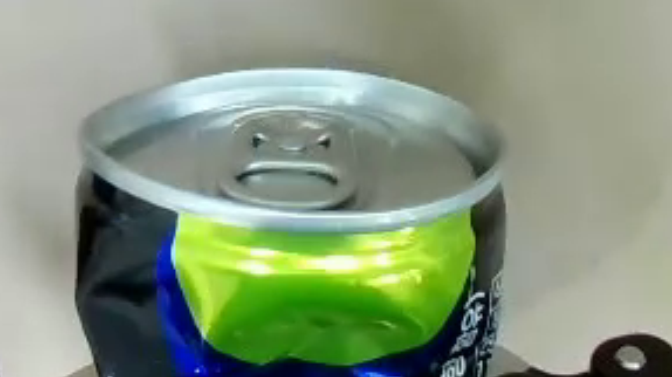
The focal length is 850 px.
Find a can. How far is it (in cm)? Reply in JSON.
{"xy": [293, 228], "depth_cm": 9.3}
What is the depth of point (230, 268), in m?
0.093
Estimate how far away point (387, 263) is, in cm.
9.3
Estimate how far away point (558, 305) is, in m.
0.156
